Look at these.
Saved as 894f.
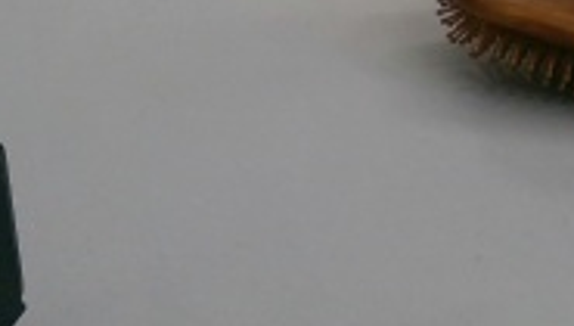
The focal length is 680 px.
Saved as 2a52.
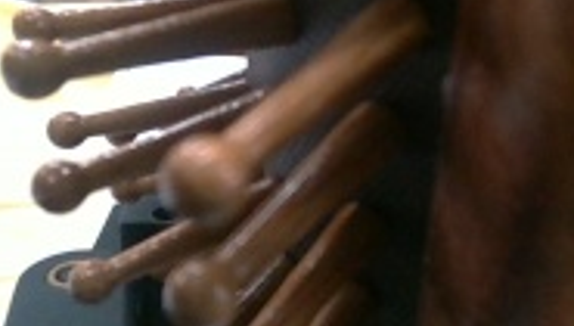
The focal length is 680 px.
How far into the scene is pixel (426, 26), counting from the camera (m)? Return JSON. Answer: {"answer_m": 0.055}
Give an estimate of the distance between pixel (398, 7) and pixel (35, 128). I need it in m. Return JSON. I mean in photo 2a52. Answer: {"answer_m": 0.170}
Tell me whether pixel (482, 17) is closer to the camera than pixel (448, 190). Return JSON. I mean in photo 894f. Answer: {"answer": false}
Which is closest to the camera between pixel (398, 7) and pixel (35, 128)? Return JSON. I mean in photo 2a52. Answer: {"answer": "pixel (398, 7)"}
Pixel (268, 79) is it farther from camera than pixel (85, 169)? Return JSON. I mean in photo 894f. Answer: {"answer": true}
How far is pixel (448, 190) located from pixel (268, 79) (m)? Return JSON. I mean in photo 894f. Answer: {"answer_m": 0.100}
